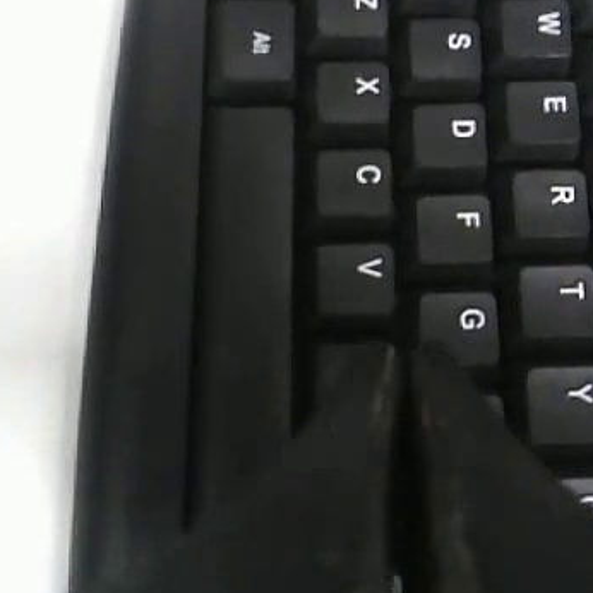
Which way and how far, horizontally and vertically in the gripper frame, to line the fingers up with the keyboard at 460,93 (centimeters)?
Move the gripper 1.3 centimeters right and 3.6 centimeters up.

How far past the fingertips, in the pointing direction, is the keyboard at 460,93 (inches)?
The keyboard at 460,93 is 2.8 inches ahead.

